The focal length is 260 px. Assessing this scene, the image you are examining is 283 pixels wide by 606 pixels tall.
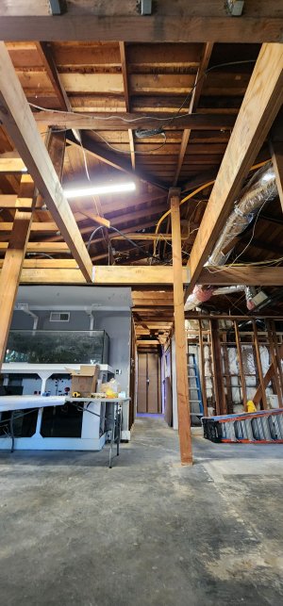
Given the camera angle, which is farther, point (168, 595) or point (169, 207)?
point (169, 207)

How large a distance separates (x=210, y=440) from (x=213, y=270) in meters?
3.09

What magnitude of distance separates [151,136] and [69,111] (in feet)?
2.95

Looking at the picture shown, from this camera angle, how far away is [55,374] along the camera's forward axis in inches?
158

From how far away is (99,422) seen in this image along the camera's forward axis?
370cm

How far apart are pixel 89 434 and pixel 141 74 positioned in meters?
4.25

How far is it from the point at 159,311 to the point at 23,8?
215 inches

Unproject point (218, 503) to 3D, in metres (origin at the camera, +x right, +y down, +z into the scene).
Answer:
(0.56, 1.45, 1.88)

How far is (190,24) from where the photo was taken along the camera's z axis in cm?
110

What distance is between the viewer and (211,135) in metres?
2.97

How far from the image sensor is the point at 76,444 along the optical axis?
143 inches

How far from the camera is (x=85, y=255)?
3.46 meters

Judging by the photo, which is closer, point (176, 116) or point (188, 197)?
point (176, 116)

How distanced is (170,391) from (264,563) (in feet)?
18.3

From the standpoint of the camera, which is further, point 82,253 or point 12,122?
point 82,253

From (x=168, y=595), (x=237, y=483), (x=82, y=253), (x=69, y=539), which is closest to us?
(x=168, y=595)

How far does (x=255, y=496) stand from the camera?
6.73 ft

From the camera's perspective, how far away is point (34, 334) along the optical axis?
4.39m

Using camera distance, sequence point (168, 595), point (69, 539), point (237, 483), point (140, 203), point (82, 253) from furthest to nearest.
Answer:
point (140, 203), point (82, 253), point (237, 483), point (69, 539), point (168, 595)

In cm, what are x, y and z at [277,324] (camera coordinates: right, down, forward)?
(392, 62, 747)

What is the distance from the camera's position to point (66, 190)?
2.99 metres

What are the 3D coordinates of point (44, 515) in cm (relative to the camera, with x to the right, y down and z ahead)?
(-62, 137, 167)

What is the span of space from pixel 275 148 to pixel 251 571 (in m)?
2.57
